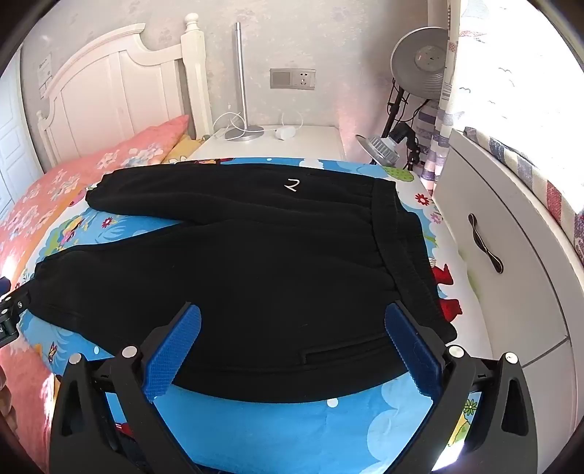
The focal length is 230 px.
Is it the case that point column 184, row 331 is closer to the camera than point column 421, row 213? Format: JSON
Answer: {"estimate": true}
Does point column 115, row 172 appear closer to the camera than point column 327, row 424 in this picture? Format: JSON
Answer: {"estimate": false}
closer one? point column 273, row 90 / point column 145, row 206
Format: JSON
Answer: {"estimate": "point column 145, row 206"}
